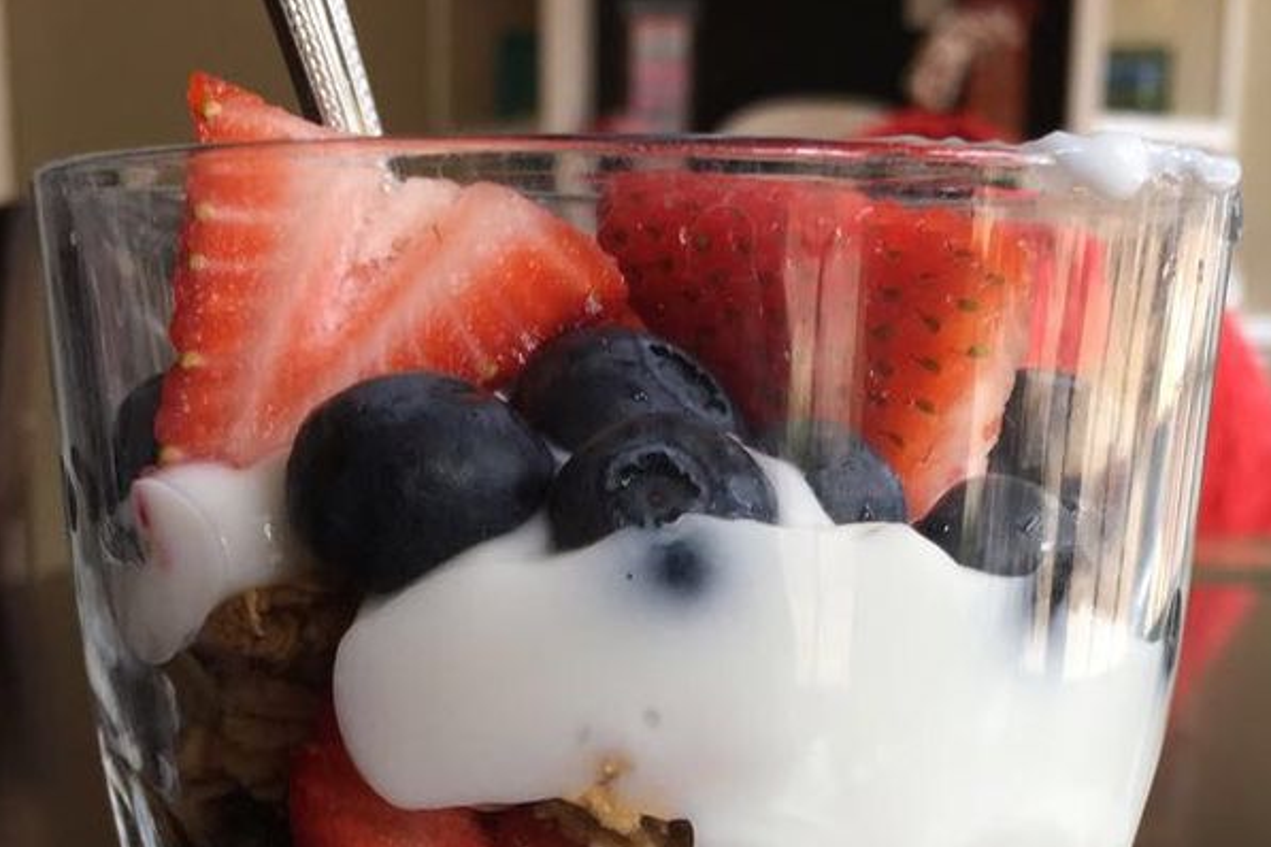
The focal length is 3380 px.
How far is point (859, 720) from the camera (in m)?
0.24
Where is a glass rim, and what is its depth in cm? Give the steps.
Pixel: (720, 152)
Endpoints: (35, 169), (1240, 169)
Size in pixels = 1240 - 35 = 1205 px
Real size ~ 8.6 cm
Depth = focal length * real size / size in pixels = 3380 * 8.6 / 1205 = 24.1 cm
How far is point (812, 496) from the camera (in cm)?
23.8
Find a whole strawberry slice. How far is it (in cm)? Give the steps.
Pixel: (348, 277)
Endpoints: (173, 290), (609, 260)
Size in pixels = sqrt((609 - 173)**2 + (290 - 260)**2) = 437 px
Real size ~ 3.2 cm
Depth = focal length * real size / size in pixels = 3380 * 3.2 / 437 = 24.8 cm
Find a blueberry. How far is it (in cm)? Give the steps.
Pixel: (411, 475)
Endpoints: (288, 507), (546, 445)
Size in pixels = sqrt((546 - 288)**2 + (507 - 445)**2) = 265 px
Real size ~ 1.8 cm
Depth = focal length * real size / size in pixels = 3380 * 1.8 / 265 = 23.0 cm
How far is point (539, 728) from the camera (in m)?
0.24
